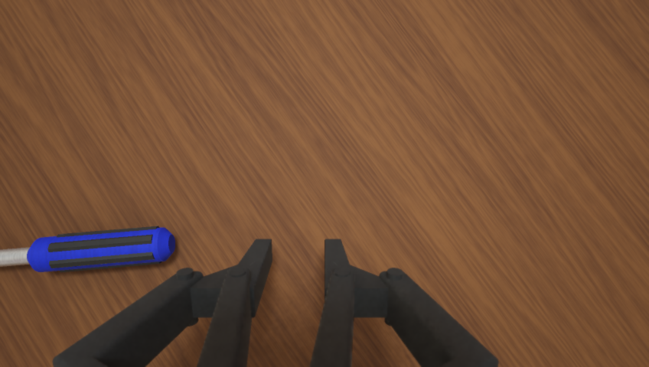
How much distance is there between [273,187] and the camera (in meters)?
0.15

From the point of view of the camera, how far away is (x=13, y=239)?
14.4cm

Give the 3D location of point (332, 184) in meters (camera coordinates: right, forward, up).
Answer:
(0.004, 0.154, -0.001)

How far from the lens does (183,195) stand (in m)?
0.15

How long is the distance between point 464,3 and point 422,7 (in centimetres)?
2.1

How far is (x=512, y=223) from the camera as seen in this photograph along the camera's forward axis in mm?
156

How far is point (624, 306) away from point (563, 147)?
74 millimetres

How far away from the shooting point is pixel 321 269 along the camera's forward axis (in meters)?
0.15

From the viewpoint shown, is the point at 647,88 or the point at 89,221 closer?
the point at 89,221

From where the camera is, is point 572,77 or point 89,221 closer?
point 89,221

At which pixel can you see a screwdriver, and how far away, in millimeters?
[94,250], 132 millimeters

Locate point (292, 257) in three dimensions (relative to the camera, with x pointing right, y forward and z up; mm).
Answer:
(-14, 149, -31)

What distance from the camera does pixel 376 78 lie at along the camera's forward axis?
161 mm

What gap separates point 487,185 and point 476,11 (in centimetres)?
8.4

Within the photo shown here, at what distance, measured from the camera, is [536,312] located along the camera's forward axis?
152 millimetres

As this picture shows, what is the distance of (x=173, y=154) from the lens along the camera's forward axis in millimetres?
152

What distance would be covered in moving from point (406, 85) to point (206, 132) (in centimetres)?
9.3
